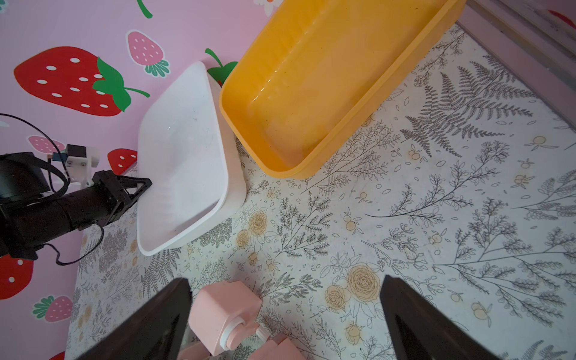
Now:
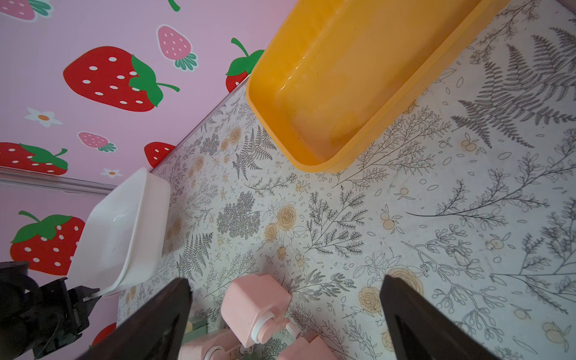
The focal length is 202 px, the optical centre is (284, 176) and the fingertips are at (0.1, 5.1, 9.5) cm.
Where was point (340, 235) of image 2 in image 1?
[308, 238]
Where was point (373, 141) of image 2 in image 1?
[337, 150]
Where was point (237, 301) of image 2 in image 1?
[207, 310]
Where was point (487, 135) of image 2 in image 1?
[428, 146]
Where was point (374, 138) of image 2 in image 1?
[338, 147]
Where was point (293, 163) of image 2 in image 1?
[264, 170]
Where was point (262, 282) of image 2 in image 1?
[232, 289]
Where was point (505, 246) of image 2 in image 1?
[443, 240]
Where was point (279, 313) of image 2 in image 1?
[249, 318]
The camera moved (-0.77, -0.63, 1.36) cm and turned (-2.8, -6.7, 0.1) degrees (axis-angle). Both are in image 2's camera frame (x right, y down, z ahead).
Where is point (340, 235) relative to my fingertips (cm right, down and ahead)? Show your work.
Same point in image 1: (308, 238)
Lens distortion: small
With the camera's turn undone = (308, 238) rotated by (2.8, 6.7, -0.1) degrees = (332, 228)
Shift in x = 332 - 340 = -8 px, too small to triangulate
Depth ~ 28.4 cm
Right of the camera ~ 7.8 cm
Down from the camera ~ 7.8 cm
Offset = (right, down, depth) - fingertips = (7.8, 7.8, 28.4) - (0.1, 5.1, 9.5) = (7.7, 2.7, 18.9) cm
Would the fingertips close on that exact spot? no
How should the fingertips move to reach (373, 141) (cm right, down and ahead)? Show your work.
Same point in image 1: (337, 150)
Lens distortion: small
With the camera's turn undone = (337, 150) rotated by (2.8, 6.7, -0.1) degrees = (364, 139)
Shift in x = 364 - 373 = -9 px, too small to triangulate
Depth ~ 26.9 cm
Right of the camera ~ 11.9 cm
Down from the camera ~ -4.4 cm
Offset = (right, down, depth) - fingertips = (11.9, -4.4, 26.9) - (0.1, 5.1, 9.5) = (11.8, -9.5, 17.4) cm
Would the fingertips close on that exact spot? no
